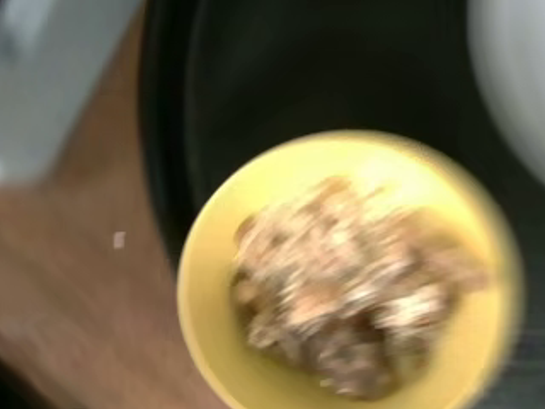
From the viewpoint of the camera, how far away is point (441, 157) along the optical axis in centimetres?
24.2

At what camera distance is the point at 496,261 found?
0.216m

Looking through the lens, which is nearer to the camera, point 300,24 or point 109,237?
point 300,24

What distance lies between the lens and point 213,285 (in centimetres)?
23.1

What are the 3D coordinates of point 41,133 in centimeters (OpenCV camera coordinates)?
(-10.6, -3.3, 24.6)

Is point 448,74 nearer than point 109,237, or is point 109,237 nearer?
point 448,74

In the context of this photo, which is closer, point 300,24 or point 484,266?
point 484,266

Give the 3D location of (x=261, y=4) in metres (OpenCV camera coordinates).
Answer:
(-0.005, -0.087, 0.246)

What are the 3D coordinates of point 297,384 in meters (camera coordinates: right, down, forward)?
(0.010, 0.074, 0.226)

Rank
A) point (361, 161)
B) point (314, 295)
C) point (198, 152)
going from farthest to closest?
point (198, 152) → point (314, 295) → point (361, 161)

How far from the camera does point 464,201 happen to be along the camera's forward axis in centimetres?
21.1

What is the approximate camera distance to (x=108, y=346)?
0.280 meters

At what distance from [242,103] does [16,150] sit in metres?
0.104

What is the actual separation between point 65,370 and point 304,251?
15.3 cm

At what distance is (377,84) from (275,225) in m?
0.074

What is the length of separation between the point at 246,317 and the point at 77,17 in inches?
5.63

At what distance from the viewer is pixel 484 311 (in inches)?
8.79

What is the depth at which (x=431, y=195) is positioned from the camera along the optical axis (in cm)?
21.4

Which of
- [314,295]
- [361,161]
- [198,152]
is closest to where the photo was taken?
[361,161]

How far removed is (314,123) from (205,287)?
0.282 feet

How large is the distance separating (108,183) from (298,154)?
0.363 feet

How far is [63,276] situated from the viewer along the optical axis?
0.921 ft

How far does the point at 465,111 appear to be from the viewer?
0.783 ft
